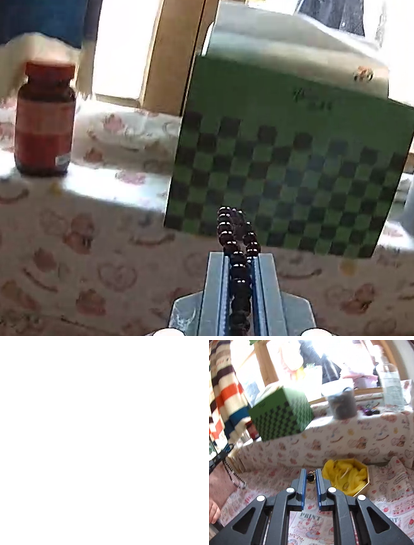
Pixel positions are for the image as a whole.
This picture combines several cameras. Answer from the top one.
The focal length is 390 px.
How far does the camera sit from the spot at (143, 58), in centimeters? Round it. 46 centimeters
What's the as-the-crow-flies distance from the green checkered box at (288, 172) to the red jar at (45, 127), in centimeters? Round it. 21 centimeters
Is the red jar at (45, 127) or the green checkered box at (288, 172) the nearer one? the green checkered box
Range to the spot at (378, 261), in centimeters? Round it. 32 centimeters
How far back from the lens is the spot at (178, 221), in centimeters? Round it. 28 centimeters
